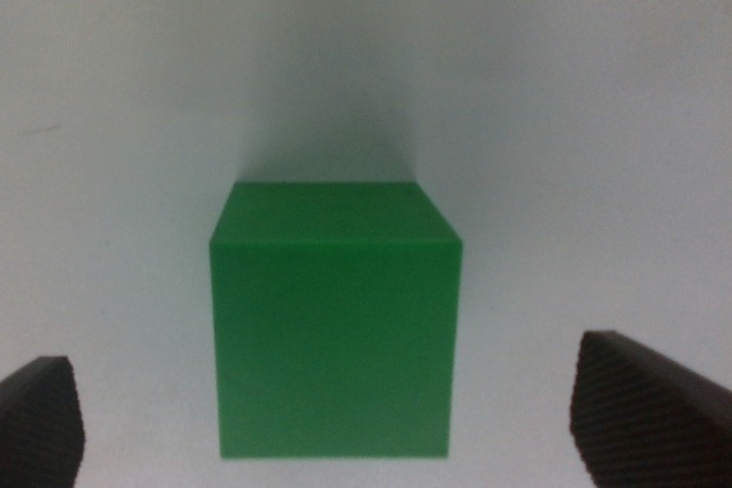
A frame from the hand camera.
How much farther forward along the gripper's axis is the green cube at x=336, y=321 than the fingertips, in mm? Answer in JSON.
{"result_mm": 16}

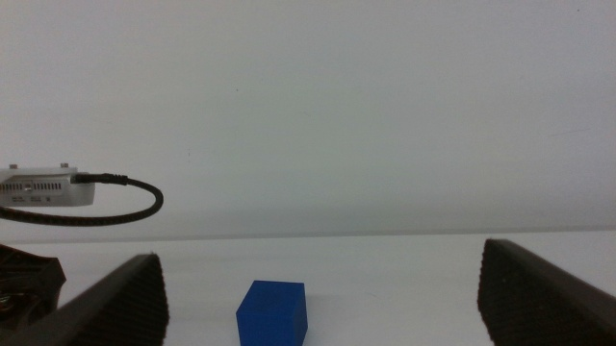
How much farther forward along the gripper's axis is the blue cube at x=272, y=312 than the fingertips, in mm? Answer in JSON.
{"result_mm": 213}

